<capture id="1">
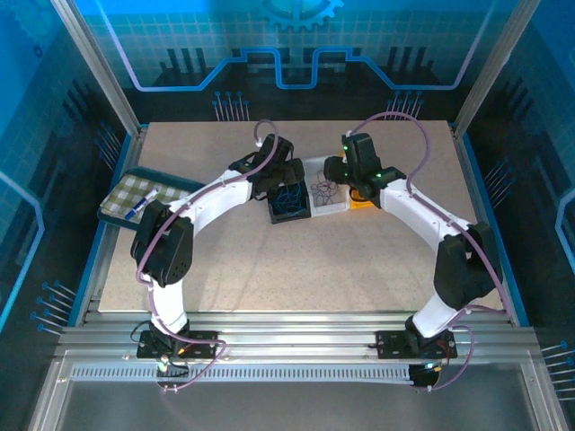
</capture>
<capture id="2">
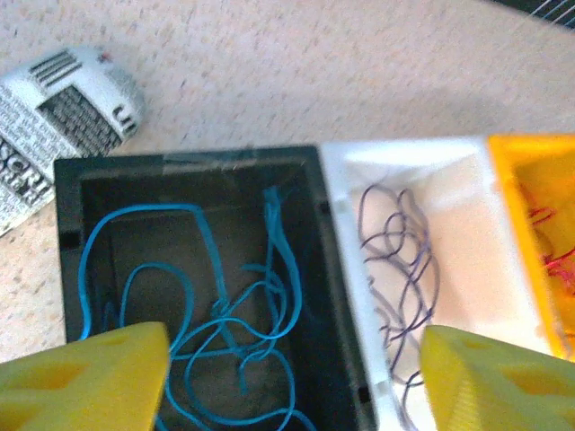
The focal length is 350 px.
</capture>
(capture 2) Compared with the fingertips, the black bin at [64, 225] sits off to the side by 89 millimeters to the left.
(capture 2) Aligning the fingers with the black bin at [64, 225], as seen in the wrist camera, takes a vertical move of 8 millimeters up.
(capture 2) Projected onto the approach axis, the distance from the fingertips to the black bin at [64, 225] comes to 49 millimeters.
